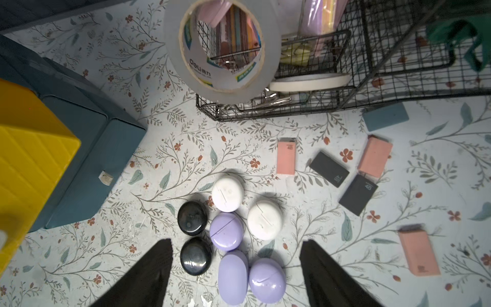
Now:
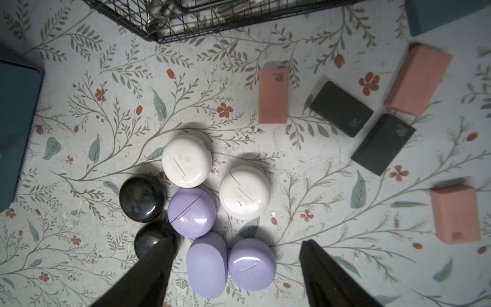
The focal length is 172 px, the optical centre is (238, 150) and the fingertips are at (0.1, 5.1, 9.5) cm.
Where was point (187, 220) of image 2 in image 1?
[223, 235]
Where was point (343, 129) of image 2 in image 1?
[331, 182]
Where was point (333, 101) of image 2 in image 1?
[324, 163]
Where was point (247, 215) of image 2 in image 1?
[266, 235]
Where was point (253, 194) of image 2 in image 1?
[271, 220]
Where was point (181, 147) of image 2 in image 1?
[226, 183]
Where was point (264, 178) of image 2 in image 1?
[279, 211]
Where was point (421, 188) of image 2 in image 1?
[391, 230]
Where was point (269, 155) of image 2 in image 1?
[283, 195]
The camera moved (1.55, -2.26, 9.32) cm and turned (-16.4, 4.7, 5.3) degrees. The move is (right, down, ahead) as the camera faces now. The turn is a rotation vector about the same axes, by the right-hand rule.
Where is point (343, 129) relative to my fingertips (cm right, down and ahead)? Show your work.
Match in image 1: (331, 182)
Lens distortion: small
With the camera's turn undone = (331, 182) rotated by (16.4, -4.7, -5.3) degrees = (313, 124)
Shift in x = 313 - 343 = -30 px
Pixels from centre = 313 - 238 = 75 px
Depth = (focal length * move right - pixels from centre * move ahead) / shift = (172 * 1.55 - 75 * 9.32) / (-30) = (266.6 - 699) / (-30) = -432.4 / (-30) = 14.4 cm
Right of the camera: about 8.8 cm
Down from the camera: about -1.6 cm
From the fingertips = (right, down, depth) - fingertips = (8.8, -1.6, 14.4) - (0.1, 5.1, 9.5) = (8.7, -6.7, 4.9) cm
Would closing now pinch that exact spot? no
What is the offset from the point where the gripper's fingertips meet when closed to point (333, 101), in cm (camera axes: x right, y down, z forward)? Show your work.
Match in image 1: (324, 163)
Lens distortion: small
With the camera's turn undone = (324, 163) rotated by (16.4, -4.7, -5.3) degrees = (307, 106)
Shift in x = 307 - 333 = -26 px
Pixels from centre = 307 - 238 = 69 px
Depth = (focal length * move right - pixels from centre * move ahead) / shift = (172 * 1.55 - 69 * 9.32) / (-26) = (266.6 - 643.08) / (-26) = -376.48 / (-26) = 14.5 cm
Right of the camera: about 8.1 cm
Down from the camera: about -3.9 cm
From the fingertips = (right, down, depth) - fingertips = (8.1, -3.9, 14.5) - (0.1, 5.1, 9.5) = (8.0, -9.0, 5.0) cm
Would closing now pinch that exact spot? no
